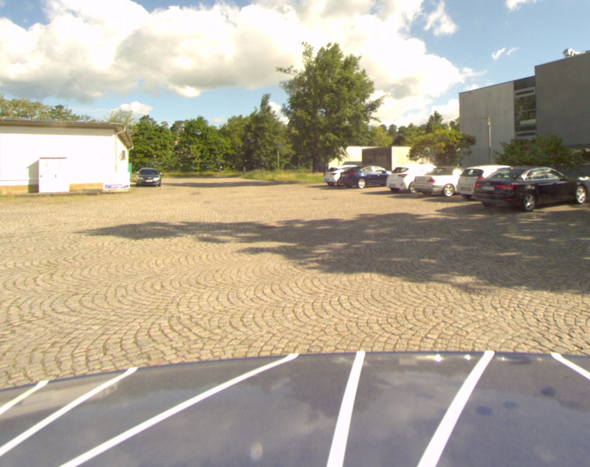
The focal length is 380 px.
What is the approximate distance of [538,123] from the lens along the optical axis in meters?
24.6

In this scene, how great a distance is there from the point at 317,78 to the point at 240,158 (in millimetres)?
48042

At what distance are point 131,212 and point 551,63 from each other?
27473 millimetres

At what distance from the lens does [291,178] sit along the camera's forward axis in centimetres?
3920

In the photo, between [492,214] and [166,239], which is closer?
[166,239]

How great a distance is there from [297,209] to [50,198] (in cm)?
1475

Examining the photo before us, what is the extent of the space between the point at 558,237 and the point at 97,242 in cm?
1090

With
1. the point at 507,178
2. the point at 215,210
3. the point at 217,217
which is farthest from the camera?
the point at 215,210

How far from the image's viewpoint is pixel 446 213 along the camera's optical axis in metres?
12.6

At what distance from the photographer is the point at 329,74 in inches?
1116

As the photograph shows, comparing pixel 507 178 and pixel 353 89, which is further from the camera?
pixel 353 89

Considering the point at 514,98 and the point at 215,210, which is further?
the point at 514,98

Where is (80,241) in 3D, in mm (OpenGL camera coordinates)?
(-5080, -67, -10589)

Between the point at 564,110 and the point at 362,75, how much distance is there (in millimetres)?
14819

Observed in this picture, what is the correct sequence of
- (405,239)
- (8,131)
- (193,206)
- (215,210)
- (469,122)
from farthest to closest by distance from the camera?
(469,122) → (8,131) → (193,206) → (215,210) → (405,239)

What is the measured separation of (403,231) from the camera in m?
10.2

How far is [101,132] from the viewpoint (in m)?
25.1

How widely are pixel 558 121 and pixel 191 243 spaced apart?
25856 mm

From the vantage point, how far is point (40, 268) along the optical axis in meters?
8.01

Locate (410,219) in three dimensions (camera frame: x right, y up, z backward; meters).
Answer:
(3.76, 0.40, -11.83)

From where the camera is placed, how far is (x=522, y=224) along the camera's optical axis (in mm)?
9967

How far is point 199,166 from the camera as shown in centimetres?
7364

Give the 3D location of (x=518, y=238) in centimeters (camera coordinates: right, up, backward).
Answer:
(522, -16, -825)
